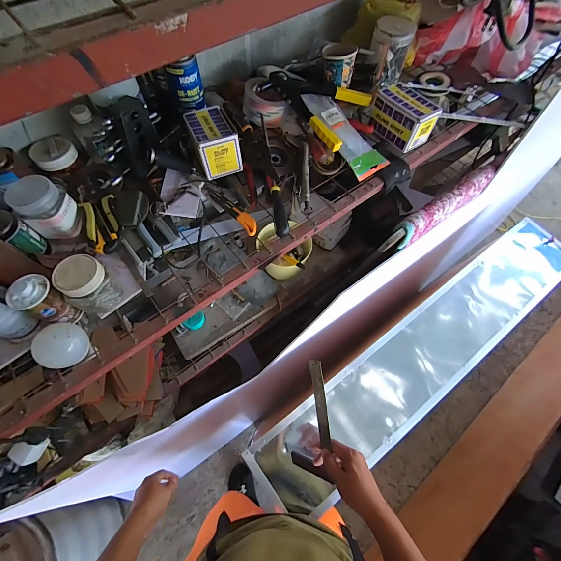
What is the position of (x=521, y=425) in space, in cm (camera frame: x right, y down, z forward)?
(101.4, 60.9, 117.0)

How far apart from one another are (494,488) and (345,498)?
42.61 inches

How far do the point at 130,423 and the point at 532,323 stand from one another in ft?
7.507

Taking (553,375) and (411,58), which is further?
(553,375)

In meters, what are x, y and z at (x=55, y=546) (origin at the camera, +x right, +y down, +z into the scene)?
(-0.697, 0.823, 0.864)

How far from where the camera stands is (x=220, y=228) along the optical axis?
962mm

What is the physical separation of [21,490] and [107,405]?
26.0 cm

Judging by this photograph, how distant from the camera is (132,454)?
66.5cm

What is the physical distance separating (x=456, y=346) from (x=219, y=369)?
0.905 meters

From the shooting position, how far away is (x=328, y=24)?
2.594ft

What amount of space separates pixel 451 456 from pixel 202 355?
1286 millimetres

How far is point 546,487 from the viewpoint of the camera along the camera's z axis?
1.339m

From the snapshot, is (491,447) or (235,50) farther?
(491,447)

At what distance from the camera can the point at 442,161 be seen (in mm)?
1189

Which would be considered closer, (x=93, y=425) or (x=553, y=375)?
(x=93, y=425)

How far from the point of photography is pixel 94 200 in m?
0.527

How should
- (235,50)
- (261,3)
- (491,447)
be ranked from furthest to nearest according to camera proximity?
(491,447) > (235,50) > (261,3)

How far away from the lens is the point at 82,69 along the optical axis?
167 mm

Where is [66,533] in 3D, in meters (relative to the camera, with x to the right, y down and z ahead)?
(-0.697, 0.825, 0.908)

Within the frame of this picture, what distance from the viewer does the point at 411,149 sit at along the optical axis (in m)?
0.653

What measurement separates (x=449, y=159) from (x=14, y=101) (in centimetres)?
139.6

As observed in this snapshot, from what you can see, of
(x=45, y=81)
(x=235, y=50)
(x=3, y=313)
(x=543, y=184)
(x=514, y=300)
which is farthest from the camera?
(x=543, y=184)

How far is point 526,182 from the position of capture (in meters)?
1.559
